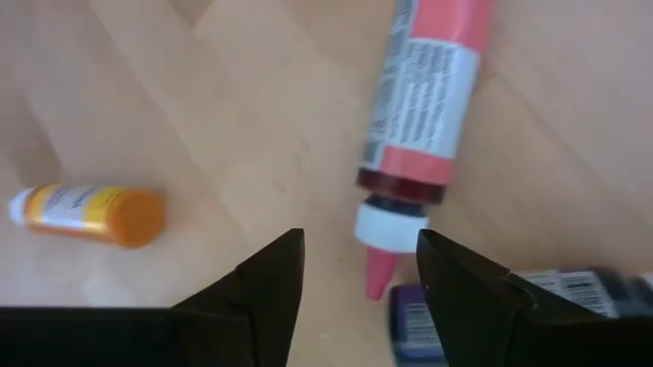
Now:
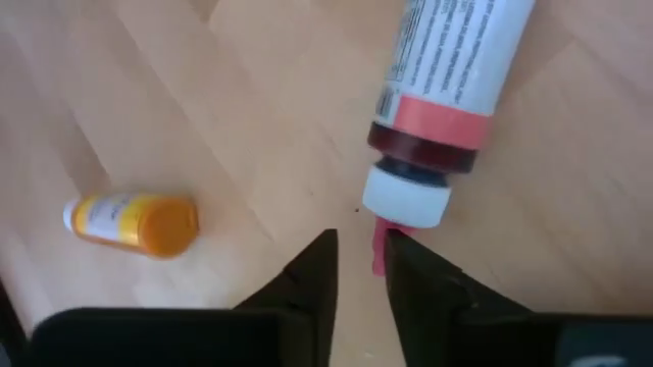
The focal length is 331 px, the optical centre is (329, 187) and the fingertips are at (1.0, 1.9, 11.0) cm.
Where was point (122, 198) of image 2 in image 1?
[87, 188]
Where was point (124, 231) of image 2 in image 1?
[90, 220]
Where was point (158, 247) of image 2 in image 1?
[124, 237]
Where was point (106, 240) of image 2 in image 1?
[66, 230]
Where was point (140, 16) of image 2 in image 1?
[121, 15]
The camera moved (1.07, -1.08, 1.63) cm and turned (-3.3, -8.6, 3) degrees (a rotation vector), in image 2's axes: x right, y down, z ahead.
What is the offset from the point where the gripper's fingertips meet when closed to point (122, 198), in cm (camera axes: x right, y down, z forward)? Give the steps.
Match in image 1: (87, 188)
Lens distortion: small
Without the rotation = (87, 188) rotated by (3.3, 8.6, -3) degrees = (156, 180)
Disparity in x = 156 - 122 = 34 px
Pixels from centre = 156 - 329 = -173 px
Depth = (focal length * move right - pixels from centre * move ahead) / disparity = (331 * 1.07 - (-173) * 1.63) / 34 = (354.17 - (-281.99)) / 34 = 636.16 / 34 = 18.7 cm
Right of the camera = (x - centre x) * depth / focal length = (122 - 329) * 18.7 / 331 = -11.7 cm
Down from the camera = (y - centre y) * depth / focal length = (198 - 187) * 18.7 / 331 = 0.6 cm
Offset = (right, down, depth) - fingertips = (-11.7, 0.6, 18.7) - (1.0, 1.9, 11.0) = (-12.7, -1.3, 7.7) cm
Between the fingers? no
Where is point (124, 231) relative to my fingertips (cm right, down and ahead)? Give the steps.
Match in image 1: (90, 220)
Lens distortion: small
Without the rotation = (90, 220) rotated by (3.3, 8.6, -3) degrees = (161, 209)
Disparity in x = 161 - 124 = 37 px
Pixels from centre = 161 - 329 = -168 px
Depth = (focal length * move right - pixels from centre * move ahead) / disparity = (331 * 1.07 - (-168) * 1.63) / 37 = (354.17 - (-273.84)) / 37 = 628.01 / 37 = 17.0 cm
Right of the camera = (x - centre x) * depth / focal length = (124 - 329) * 17.0 / 331 = -10.5 cm
Down from the camera = (y - centre y) * depth / focal length = (231 - 187) * 17.0 / 331 = 2.3 cm
Offset = (right, down, depth) - fingertips = (-10.5, 2.3, 17.0) - (1.0, 1.9, 11.0) = (-11.5, 0.4, 6.0) cm
Between the fingers? no
